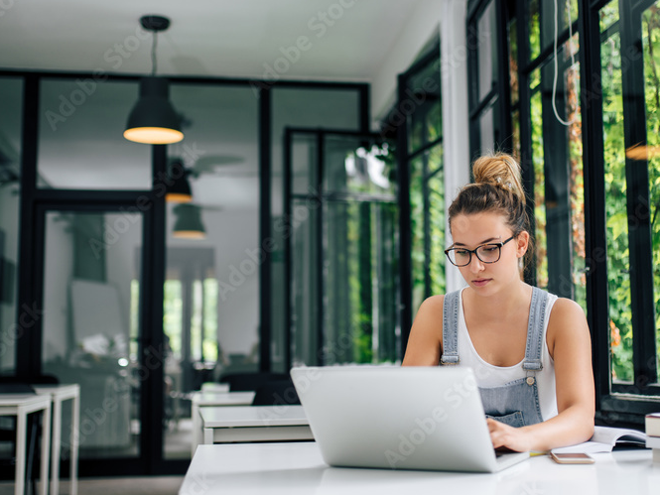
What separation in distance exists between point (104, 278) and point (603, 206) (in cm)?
453

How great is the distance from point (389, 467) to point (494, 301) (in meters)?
0.66

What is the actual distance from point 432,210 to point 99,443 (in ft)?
10.3

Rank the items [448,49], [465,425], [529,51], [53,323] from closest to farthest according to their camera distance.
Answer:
[465,425]
[529,51]
[448,49]
[53,323]

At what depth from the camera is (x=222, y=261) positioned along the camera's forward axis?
6.30m

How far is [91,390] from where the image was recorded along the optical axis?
20.1 feet

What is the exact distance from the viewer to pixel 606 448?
54.0 inches

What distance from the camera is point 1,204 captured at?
618 cm

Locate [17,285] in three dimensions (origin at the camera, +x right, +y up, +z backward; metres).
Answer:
(-2.39, -0.29, -6.13)

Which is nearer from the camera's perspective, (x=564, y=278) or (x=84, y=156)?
(x=564, y=278)

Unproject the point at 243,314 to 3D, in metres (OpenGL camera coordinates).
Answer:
(-0.68, -0.54, -6.30)

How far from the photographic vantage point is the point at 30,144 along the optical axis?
6214mm

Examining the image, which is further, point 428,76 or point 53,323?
point 53,323

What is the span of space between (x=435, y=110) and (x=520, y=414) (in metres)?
3.54

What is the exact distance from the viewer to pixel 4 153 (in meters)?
6.23

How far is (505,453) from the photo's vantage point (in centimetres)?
131

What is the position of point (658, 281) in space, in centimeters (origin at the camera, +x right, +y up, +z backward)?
(95, -10, -224)

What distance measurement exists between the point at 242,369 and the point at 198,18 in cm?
268

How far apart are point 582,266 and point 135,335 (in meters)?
4.22

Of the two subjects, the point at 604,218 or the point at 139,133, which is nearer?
the point at 604,218

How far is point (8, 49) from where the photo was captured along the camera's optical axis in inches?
232

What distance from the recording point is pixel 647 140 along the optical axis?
7.59 feet

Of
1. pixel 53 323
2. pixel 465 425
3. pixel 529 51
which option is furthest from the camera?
pixel 53 323
